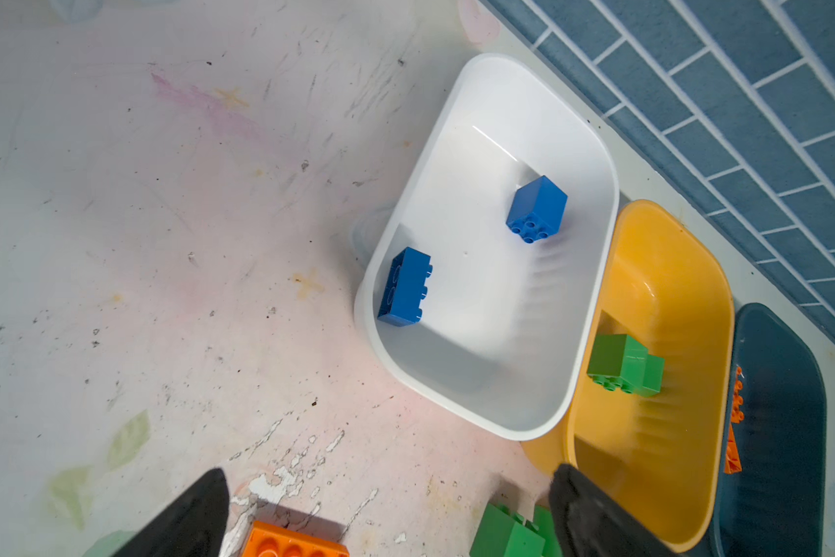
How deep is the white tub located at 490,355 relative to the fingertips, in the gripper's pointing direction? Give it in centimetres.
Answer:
~16.0 cm.
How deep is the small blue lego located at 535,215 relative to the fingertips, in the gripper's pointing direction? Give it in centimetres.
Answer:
~20.9 cm.
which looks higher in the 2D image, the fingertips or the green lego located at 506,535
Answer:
The fingertips.
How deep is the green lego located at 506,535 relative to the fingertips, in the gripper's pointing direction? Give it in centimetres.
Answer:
~7.1 cm.
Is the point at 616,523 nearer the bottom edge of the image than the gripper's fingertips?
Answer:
Yes.
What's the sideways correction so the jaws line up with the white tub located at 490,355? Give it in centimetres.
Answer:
Right by 8.7 cm.
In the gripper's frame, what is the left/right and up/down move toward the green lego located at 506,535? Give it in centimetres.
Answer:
Right by 8.4 cm, down by 16.4 cm.
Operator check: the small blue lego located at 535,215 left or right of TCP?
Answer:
Right.
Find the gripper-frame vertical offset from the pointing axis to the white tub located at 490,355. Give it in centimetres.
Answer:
Down by 8.6 cm.
